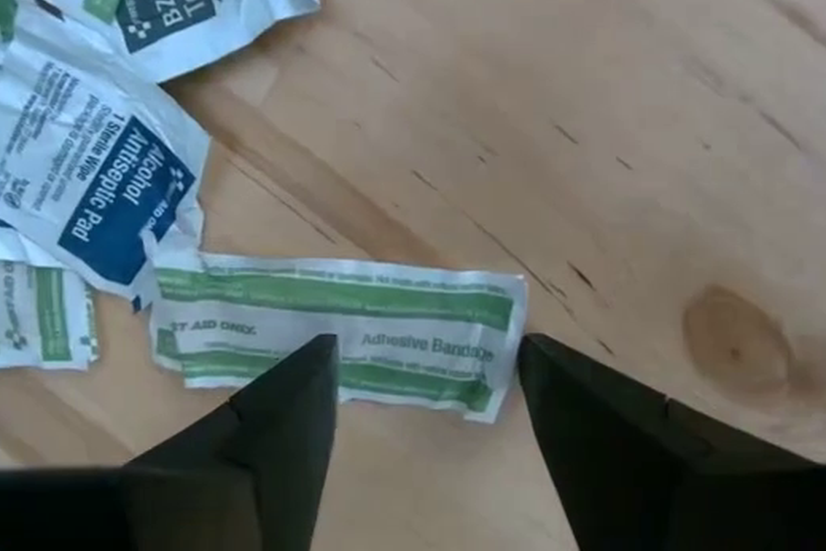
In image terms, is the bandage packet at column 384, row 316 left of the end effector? Yes
